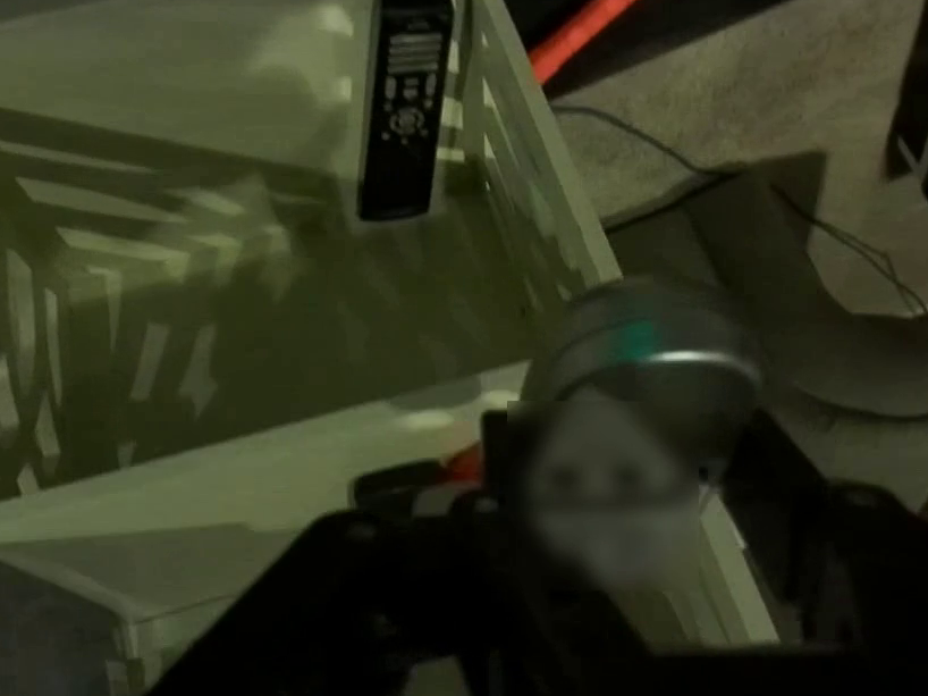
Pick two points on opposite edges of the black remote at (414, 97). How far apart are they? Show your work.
Actual size ≈ 5.7 cm
Edge pixels: (367, 93), (442, 100)
Size in pixels = sqrt((442 - 367)^2 + (100 - 93)^2) = 75 px
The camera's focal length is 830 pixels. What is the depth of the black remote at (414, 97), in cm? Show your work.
Depth = focal length * actual size / size in pixels = 830 * 5.7 / 75 = 63.1 cm
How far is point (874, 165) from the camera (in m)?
1.869
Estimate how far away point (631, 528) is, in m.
0.185
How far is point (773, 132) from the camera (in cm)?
168.1
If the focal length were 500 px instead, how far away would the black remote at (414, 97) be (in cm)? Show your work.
Depth = focal length * actual size / size in pixels = 500 * 5.7 / 75 = 38.0 cm
